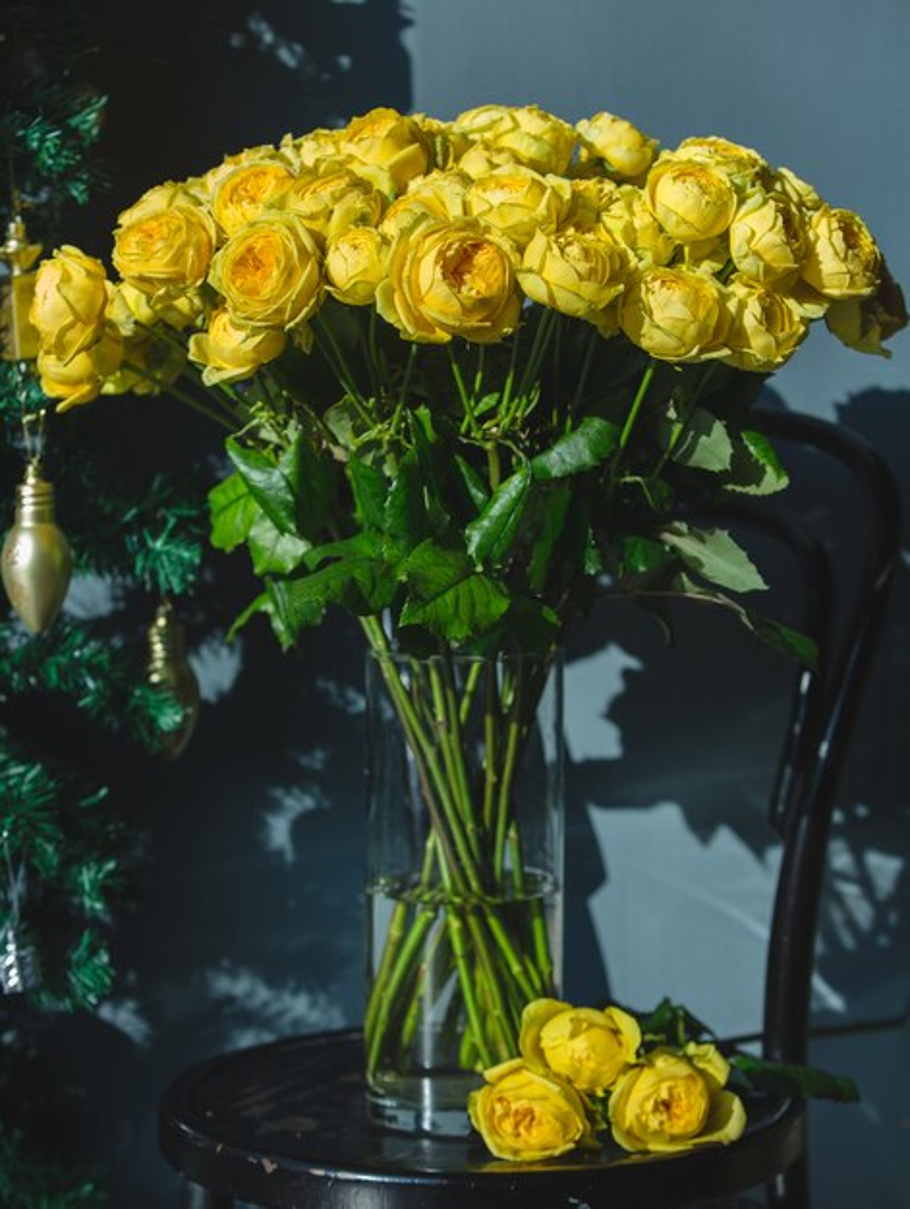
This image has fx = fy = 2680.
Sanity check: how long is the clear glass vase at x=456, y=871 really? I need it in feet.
Roughly 0.8 feet
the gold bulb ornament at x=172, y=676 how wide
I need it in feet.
Roughly 0.1 feet
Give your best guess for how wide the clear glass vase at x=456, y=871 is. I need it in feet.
Roughly 0.3 feet
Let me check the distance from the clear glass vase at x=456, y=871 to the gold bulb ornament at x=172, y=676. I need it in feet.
Roughly 0.9 feet
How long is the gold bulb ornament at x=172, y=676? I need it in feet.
Roughly 0.3 feet
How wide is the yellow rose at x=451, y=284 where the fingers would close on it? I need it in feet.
Roughly 0.2 feet
